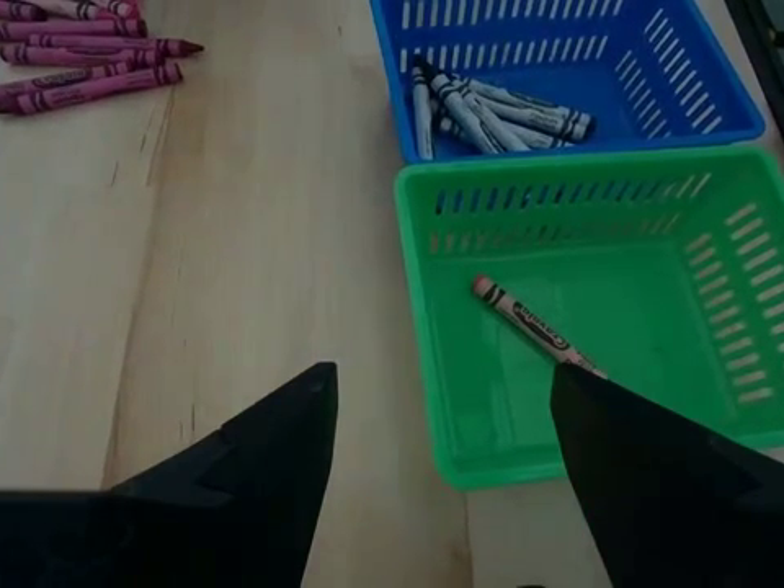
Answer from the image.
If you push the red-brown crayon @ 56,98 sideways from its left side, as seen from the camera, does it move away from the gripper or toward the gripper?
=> toward the gripper
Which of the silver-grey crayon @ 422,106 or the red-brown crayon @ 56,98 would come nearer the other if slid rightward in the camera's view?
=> the red-brown crayon
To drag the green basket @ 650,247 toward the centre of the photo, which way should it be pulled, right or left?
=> left
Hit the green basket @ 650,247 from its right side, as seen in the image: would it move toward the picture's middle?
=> yes
